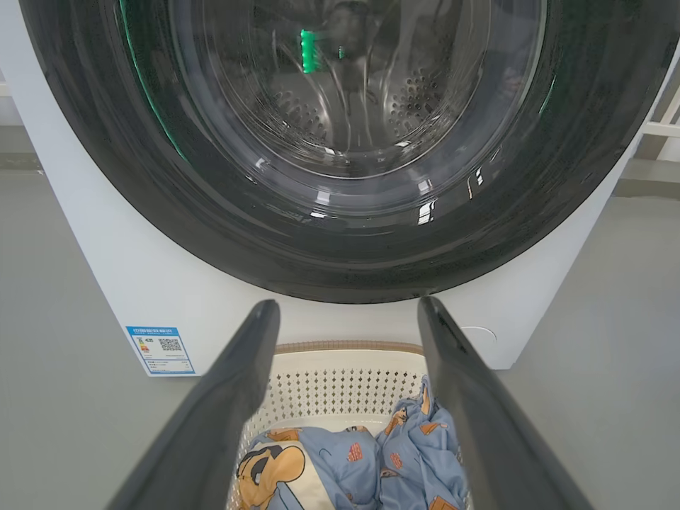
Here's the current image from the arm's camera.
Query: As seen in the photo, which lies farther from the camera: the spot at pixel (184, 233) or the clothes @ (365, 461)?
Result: The clothes @ (365, 461).
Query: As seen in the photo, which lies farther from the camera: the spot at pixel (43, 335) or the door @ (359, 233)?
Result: The spot at pixel (43, 335).
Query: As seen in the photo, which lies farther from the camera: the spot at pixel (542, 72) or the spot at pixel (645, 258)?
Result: The spot at pixel (645, 258).
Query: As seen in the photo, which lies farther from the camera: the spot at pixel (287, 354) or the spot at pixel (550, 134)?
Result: The spot at pixel (287, 354).
